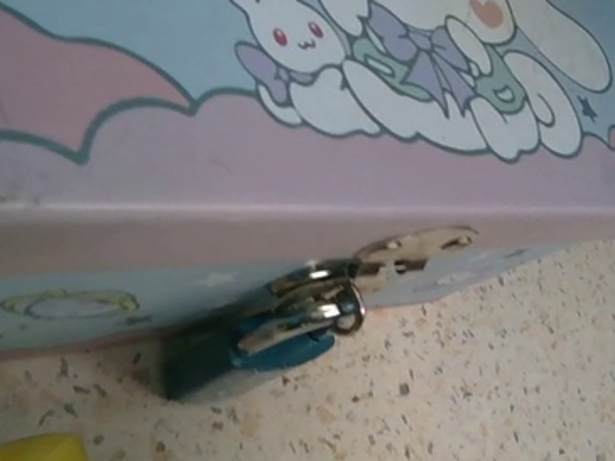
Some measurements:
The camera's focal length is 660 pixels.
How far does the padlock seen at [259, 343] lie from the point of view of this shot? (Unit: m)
approximately 0.113 m
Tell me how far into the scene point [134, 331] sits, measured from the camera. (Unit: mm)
approximately 124 mm
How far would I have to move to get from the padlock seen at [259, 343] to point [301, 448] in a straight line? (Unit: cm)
approximately 4.4 cm
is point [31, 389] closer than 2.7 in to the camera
no
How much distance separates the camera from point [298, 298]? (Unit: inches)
approximately 4.3 in
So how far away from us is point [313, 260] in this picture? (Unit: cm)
approximately 9.5 cm
